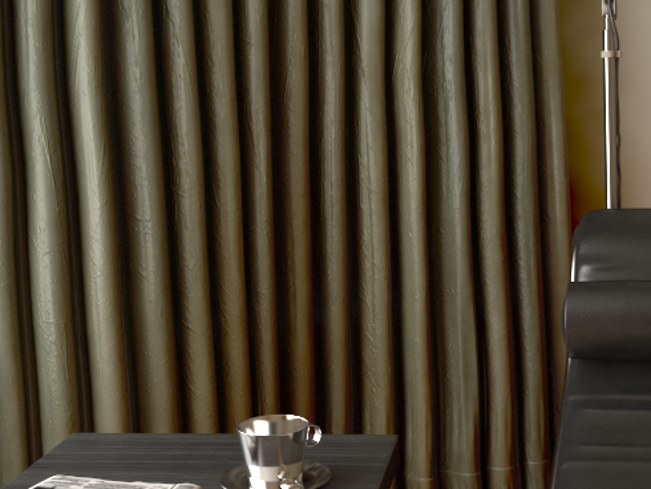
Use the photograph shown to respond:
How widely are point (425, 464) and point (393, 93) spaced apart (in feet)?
2.87

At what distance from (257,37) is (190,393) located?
764mm

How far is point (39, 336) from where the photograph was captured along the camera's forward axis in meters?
2.34

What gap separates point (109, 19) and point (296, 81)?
43cm

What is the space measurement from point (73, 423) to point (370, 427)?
0.75m

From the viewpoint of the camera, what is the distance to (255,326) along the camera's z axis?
102 inches

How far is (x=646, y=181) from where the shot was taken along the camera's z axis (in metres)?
3.01

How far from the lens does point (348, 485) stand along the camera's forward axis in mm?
1574

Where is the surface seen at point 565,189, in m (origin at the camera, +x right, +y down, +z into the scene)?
(0.59, -0.14, 2.85)

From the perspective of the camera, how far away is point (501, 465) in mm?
2830

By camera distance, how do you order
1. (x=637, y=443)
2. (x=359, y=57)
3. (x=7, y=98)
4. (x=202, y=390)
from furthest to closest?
(x=359, y=57) → (x=202, y=390) → (x=7, y=98) → (x=637, y=443)

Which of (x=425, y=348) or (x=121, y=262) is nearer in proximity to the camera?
(x=121, y=262)

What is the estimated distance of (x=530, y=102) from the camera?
9.14ft

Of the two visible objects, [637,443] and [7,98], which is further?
[7,98]

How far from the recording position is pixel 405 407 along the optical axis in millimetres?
2813

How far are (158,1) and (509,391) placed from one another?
1227mm

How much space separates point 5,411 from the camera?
2344 mm

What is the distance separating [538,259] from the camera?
2.83 metres

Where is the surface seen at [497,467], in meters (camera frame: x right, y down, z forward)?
(0.41, 0.53, 2.83)

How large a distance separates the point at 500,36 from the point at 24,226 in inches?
47.3

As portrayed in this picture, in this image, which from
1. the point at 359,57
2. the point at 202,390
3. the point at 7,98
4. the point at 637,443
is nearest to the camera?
the point at 637,443

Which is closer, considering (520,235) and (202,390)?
(202,390)

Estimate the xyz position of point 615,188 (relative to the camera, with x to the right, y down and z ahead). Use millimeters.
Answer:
(587, -114, 2349)
